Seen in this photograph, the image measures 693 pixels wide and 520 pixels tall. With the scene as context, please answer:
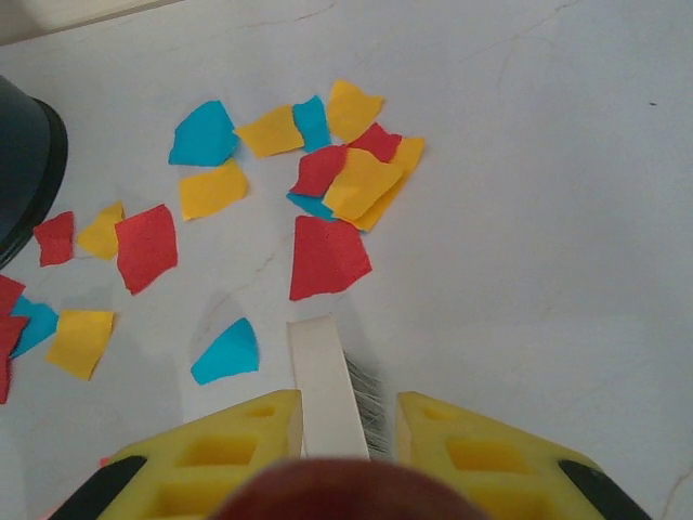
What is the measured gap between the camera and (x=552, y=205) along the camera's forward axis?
10.29 inches

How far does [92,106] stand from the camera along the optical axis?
41.6 centimetres

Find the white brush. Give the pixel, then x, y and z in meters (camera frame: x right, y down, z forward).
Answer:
(323,374), at (-0.008, 0.045, 0.167)

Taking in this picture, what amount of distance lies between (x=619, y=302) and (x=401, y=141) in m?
0.171

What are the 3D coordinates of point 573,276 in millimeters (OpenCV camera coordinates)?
(131, 10, 242)

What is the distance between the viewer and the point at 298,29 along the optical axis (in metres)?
0.382

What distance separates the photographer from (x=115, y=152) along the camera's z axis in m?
0.382

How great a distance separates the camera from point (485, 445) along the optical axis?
0.237ft

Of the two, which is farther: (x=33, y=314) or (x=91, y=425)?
(x=33, y=314)

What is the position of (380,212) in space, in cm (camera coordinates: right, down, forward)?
(2.5, -3.2, 28.9)

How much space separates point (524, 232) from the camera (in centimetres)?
26.0

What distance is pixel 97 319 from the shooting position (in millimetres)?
316

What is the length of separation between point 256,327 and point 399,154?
155 millimetres

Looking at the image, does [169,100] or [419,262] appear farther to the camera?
[169,100]

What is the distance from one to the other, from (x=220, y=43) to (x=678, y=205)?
1.282 ft

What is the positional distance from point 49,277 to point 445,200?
320mm

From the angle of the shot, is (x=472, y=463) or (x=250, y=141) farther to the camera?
(x=250, y=141)

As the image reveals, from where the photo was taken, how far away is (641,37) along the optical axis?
0.290 m
